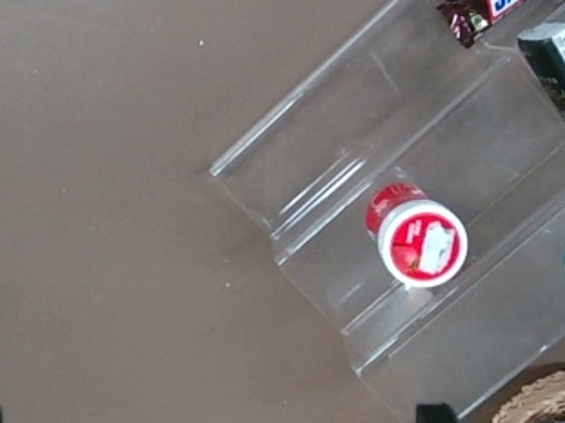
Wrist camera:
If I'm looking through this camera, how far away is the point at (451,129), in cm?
The camera is 60 cm from the point at (451,129).
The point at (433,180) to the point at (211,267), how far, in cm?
20 cm
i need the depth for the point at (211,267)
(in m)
Depth: 0.63 m.
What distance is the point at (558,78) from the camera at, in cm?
45 cm.
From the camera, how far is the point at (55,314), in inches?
I'd say 25 in.
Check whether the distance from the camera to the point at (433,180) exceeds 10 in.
Yes.
